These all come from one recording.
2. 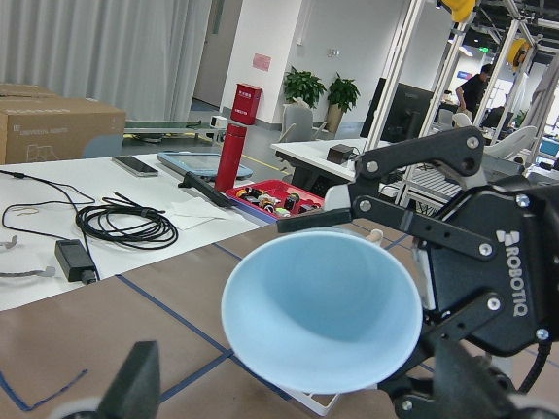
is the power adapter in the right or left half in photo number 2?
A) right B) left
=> B
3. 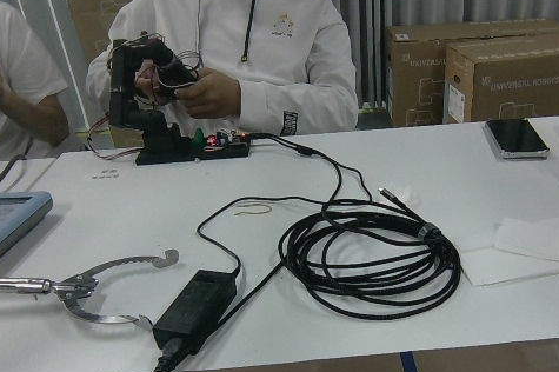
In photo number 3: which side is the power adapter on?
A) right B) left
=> B
